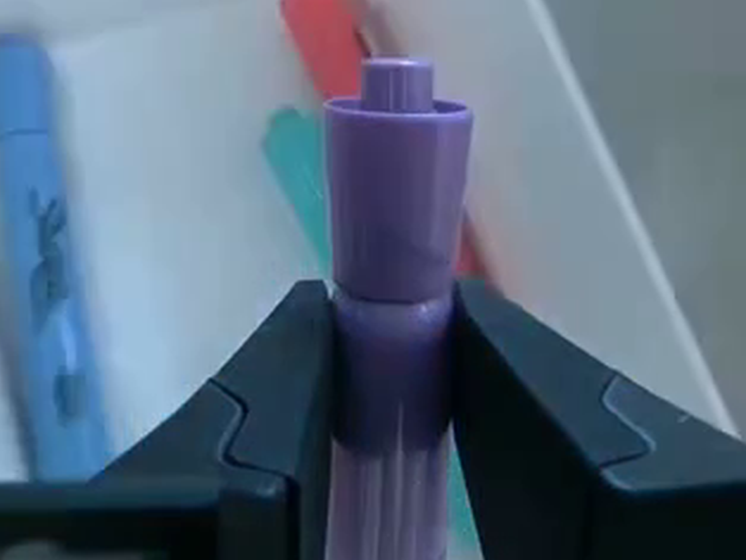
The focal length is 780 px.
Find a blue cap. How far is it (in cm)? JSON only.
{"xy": [13, 65], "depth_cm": 19.2}
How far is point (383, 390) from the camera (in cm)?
9.1
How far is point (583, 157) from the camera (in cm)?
16.0
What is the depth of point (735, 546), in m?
0.045
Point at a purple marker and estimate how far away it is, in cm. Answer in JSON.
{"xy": [397, 131], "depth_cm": 8.6}
